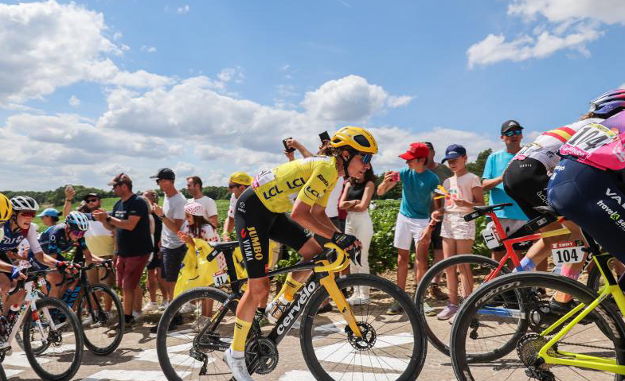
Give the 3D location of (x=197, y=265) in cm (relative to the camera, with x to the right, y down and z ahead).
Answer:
(-143, 94, 577)

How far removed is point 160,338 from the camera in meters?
4.05

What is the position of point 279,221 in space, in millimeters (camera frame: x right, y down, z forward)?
(-309, 286, 4276)

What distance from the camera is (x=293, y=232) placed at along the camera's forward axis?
168 inches

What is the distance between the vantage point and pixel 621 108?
364 centimetres

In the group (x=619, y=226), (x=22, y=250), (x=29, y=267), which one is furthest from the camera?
(x=22, y=250)

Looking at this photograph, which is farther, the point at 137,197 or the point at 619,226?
the point at 137,197

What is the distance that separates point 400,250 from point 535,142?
9.67ft

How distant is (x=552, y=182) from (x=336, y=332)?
217 centimetres

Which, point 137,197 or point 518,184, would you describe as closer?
point 518,184

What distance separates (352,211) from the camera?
707 cm

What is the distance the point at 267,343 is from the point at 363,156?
5.81ft

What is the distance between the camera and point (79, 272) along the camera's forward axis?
6254 mm

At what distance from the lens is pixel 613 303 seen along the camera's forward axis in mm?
2934

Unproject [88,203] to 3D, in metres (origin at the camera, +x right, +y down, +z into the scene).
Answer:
(-3.88, 0.22, 7.96)

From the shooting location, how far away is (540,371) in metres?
3.01

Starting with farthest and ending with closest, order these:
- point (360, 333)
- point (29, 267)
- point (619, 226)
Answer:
1. point (29, 267)
2. point (360, 333)
3. point (619, 226)

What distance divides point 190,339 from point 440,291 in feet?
15.4

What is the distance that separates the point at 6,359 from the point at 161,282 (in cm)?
254

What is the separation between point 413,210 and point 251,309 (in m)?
3.51

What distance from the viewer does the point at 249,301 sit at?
153 inches

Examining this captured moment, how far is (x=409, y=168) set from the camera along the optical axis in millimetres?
6730

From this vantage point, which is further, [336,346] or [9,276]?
[9,276]
